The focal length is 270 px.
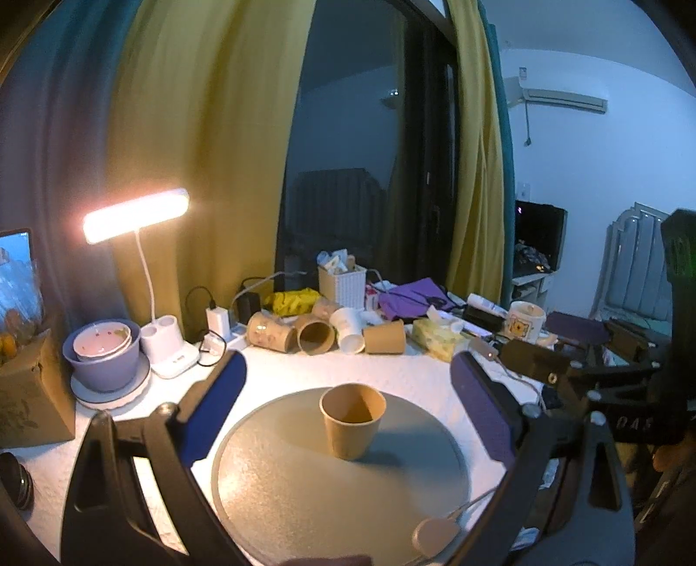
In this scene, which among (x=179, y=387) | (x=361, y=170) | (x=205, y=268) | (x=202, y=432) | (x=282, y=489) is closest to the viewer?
(x=202, y=432)

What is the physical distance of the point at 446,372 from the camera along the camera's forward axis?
0.46 metres

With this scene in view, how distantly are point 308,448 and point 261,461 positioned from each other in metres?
0.06

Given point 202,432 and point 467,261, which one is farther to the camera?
point 467,261

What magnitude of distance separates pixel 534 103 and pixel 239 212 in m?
2.43

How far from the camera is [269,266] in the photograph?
593 millimetres

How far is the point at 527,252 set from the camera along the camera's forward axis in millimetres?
1476

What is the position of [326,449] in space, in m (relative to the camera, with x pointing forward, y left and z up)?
(0.291, 0.023, -0.214)

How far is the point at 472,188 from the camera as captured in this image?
1069 millimetres

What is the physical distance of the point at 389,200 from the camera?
1265mm

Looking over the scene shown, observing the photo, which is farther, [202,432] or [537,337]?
[537,337]

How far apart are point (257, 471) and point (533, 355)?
1.004 feet

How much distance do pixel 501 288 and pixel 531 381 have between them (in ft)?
2.86

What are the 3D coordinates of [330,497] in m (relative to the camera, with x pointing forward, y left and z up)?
(0.220, 0.016, -0.236)

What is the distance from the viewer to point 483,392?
0.265ft

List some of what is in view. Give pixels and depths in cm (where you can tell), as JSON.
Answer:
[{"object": "brown paper cup", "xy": [353, 420]}, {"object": "round grey mat", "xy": [339, 483], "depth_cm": 23.9}]

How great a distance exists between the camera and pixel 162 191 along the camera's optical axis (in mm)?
354

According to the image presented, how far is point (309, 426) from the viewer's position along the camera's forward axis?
0.33 metres
